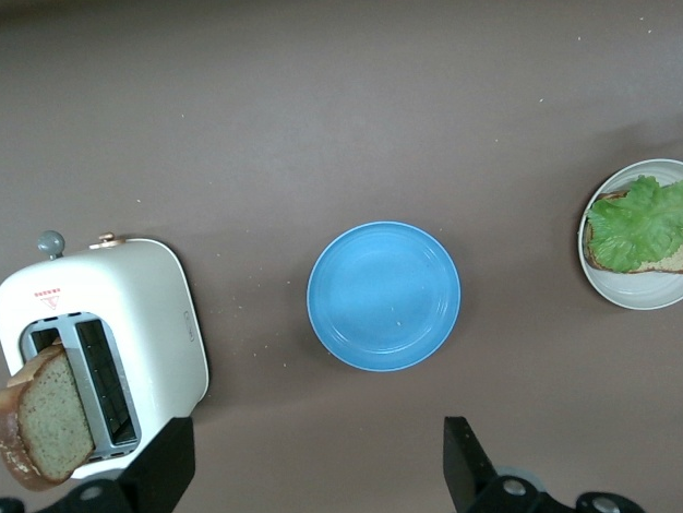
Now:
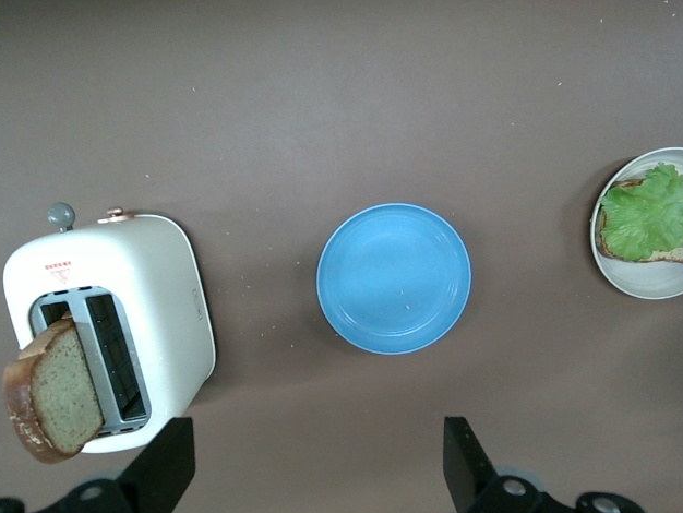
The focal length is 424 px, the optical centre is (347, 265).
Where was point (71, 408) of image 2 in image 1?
[60, 435]
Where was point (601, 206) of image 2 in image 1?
[587, 219]
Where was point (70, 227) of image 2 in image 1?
[60, 254]
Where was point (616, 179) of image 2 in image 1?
[601, 192]
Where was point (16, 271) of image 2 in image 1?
[7, 299]
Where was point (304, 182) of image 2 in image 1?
[293, 203]
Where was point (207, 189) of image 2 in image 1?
[198, 212]
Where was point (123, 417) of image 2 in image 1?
[114, 442]
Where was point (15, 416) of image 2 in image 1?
[2, 444]
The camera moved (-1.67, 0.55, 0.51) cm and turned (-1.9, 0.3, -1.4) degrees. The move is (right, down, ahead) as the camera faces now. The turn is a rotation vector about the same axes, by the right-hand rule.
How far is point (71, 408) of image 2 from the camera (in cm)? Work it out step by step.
Same point in image 1: (60, 435)
Lens distortion: small
Without the rotation = (60, 435) rotated by (1.9, -0.3, 1.4) degrees = (56, 412)
Disparity in x = 56 − 71 = -15 px
Pixels from centre = 56 − 347 = -291 px
Depth = (focal length × move right − pixels from centre × move ahead) / disparity = (424 × (-1.67) − (-291) × 0.51) / (-15) = (-708.08 − (-148.41)) / (-15) = -559.67 / (-15) = 37.3 cm
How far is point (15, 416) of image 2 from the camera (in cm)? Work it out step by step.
Same point in image 1: (2, 444)
Lens distortion: small
Without the rotation = (2, 444) rotated by (1.9, -0.3, 1.4) degrees = (-1, 420)
Disparity in x = -1 − 15 = -16 px
Pixels from centre = -1 − 347 = -348 px
Depth = (focal length × move right − pixels from centre × move ahead) / disparity = (424 × (-1.67) − (-348) × 0.51) / (-16) = (-708.08 − (-177.48)) / (-16) = -530.6 / (-16) = 33.2 cm
